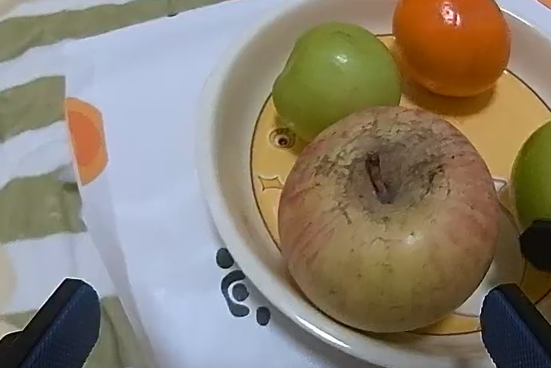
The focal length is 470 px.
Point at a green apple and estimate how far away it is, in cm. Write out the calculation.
Pixel: (339, 71)
Edge pixels: (273, 98), (389, 51)
Size in pixels = sqrt((389 - 273)^2 + (98 - 51)^2) = 125 px
Physical size: about 5.2 cm
Distance from the camera = focal length * physical size / size in pixels = 470 * 5.2 / 125 = 19.6 cm
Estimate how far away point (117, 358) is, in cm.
37.3
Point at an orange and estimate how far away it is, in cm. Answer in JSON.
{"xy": [452, 33], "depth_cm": 19.3}
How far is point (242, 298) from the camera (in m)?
0.174
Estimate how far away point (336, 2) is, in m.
0.233
